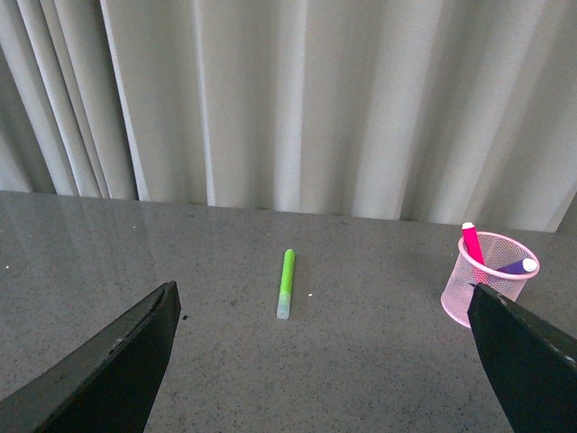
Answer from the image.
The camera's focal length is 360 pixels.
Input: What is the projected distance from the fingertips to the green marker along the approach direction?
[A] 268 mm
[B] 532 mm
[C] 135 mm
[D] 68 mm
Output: [A] 268 mm
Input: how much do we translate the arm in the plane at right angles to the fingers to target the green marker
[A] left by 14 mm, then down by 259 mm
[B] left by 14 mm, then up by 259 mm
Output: [A] left by 14 mm, then down by 259 mm
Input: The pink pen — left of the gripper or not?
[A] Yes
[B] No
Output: [B] No
